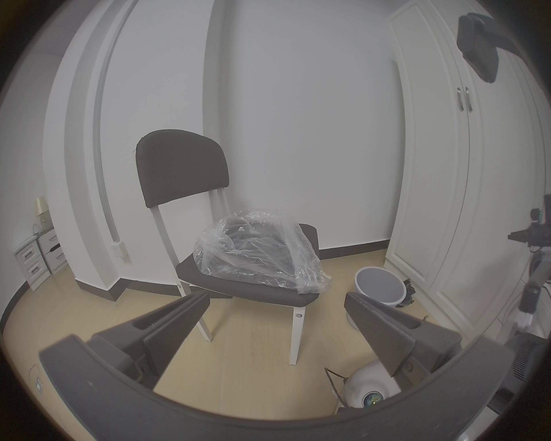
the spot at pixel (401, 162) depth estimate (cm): 85.5
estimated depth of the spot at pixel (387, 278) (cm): 55.6
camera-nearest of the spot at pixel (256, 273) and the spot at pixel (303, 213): spot at pixel (256, 273)
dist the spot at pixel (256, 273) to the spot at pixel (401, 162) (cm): 125.6
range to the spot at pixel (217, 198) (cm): 59.7
